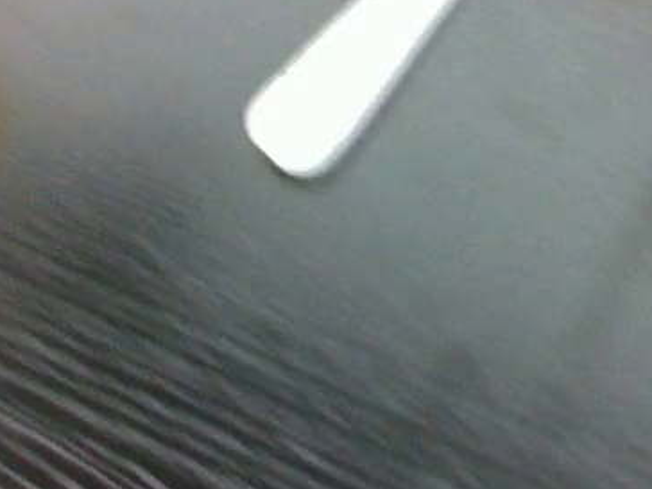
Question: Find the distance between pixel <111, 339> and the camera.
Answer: Around 30 cm.

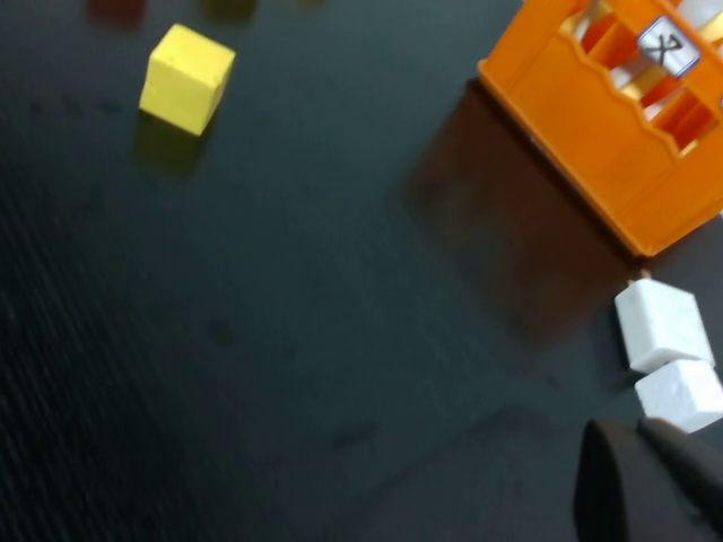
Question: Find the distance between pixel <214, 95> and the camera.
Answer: Around 37 cm.

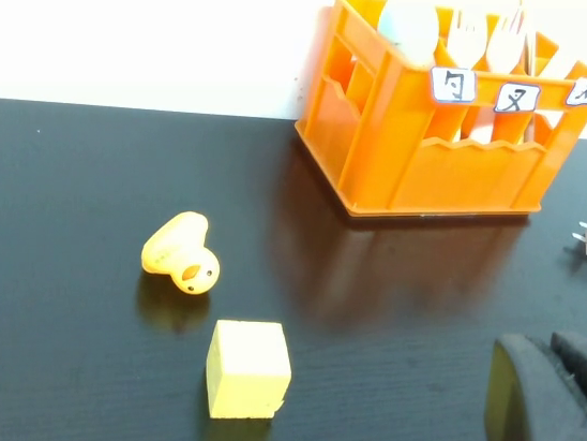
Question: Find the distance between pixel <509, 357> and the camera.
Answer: Around 10 cm.

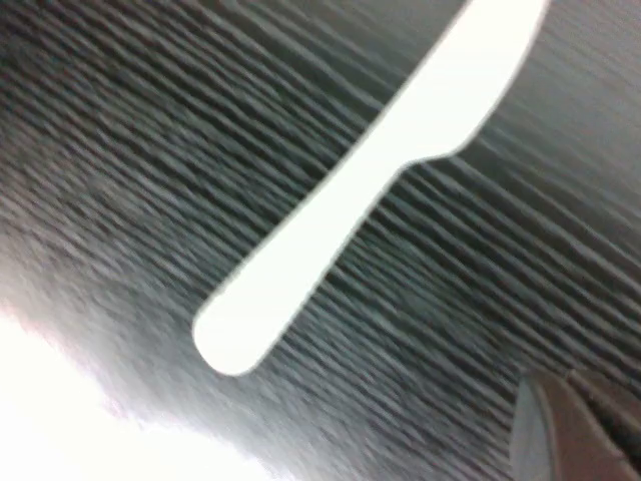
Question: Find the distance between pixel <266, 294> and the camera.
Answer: Around 21 cm.

